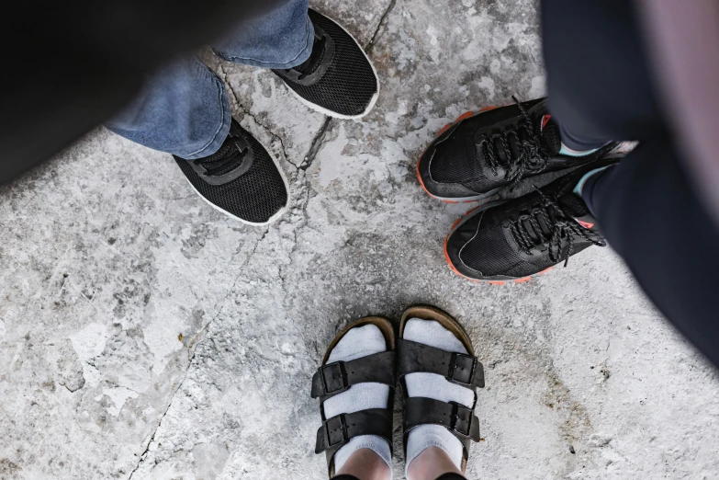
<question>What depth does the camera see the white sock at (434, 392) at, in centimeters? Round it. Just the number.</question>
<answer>66</answer>
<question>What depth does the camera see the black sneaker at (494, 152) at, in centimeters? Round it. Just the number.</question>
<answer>63</answer>
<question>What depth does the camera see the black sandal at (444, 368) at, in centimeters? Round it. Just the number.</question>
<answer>66</answer>
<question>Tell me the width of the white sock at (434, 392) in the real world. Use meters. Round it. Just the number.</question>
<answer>0.09</answer>
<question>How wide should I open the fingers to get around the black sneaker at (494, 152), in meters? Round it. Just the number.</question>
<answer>0.10</answer>
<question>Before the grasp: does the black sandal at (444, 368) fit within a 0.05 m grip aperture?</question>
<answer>no</answer>
